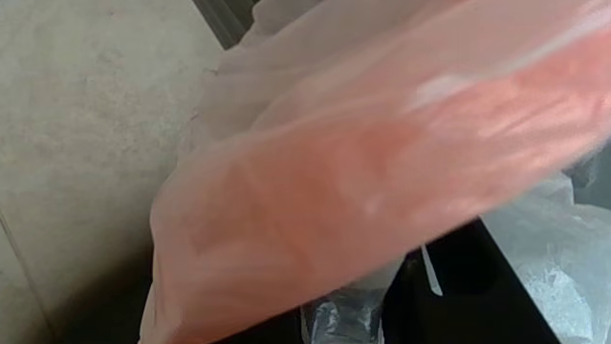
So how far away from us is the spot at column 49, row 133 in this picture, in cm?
Roughly 42.4 cm.
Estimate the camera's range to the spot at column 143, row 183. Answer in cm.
The camera is 50.5 cm from the spot at column 143, row 183.
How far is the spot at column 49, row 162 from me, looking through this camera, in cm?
44.1 cm, roughly.
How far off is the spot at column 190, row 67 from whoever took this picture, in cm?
Somewhere near 45.6 cm.
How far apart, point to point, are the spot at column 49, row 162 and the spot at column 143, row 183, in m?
Best guess: 0.085 m.
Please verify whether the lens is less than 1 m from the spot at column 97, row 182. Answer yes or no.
Yes.
